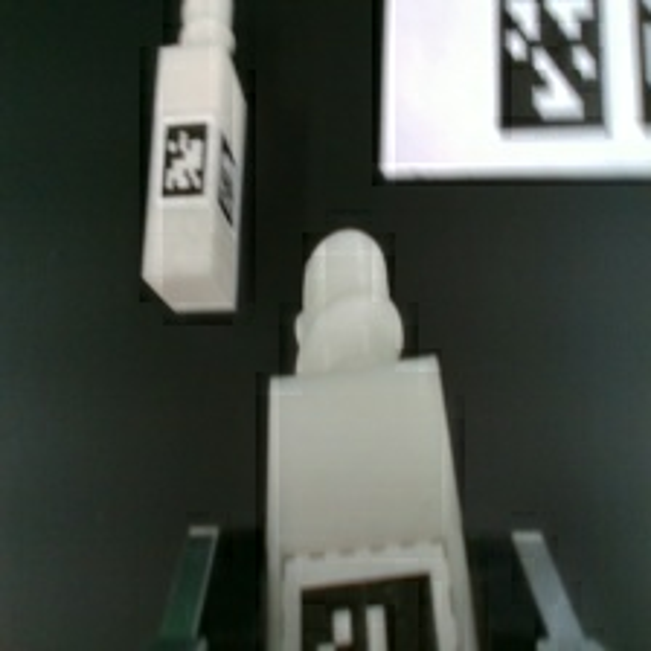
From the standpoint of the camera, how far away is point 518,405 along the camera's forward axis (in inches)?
7.62

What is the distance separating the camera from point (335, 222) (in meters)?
0.22

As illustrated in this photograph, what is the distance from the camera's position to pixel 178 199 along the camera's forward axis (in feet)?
0.64

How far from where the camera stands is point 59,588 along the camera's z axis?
0.686ft

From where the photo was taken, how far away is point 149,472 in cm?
21.1

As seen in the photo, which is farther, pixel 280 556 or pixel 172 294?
pixel 172 294

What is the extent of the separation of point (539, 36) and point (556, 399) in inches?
3.75

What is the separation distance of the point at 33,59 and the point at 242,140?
12.8 cm

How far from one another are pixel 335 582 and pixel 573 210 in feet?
0.57

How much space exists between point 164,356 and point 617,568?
200mm

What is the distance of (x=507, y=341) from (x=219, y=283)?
125 millimetres

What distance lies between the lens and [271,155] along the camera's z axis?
8.90 inches

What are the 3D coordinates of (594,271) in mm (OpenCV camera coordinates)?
(113, -12, 197)

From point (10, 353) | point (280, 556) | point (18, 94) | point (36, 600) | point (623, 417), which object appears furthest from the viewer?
point (18, 94)

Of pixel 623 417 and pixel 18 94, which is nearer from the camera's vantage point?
pixel 623 417

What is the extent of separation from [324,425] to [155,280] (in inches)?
5.27

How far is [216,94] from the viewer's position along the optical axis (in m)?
0.20

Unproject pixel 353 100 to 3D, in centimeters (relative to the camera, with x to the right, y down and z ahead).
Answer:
(1.1, -6.1, 22.4)

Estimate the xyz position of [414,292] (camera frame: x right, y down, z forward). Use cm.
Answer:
(3.8, -0.7, 20.6)

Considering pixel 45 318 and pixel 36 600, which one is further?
pixel 45 318

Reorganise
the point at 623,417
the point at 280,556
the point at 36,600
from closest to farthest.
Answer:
the point at 280,556 → the point at 623,417 → the point at 36,600

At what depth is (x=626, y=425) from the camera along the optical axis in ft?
0.61

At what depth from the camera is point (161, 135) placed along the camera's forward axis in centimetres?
20.0
